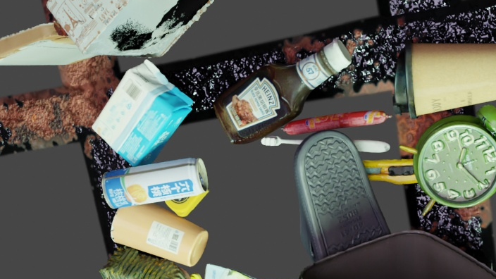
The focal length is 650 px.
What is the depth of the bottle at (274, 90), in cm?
85.2
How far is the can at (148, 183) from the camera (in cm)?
90.2
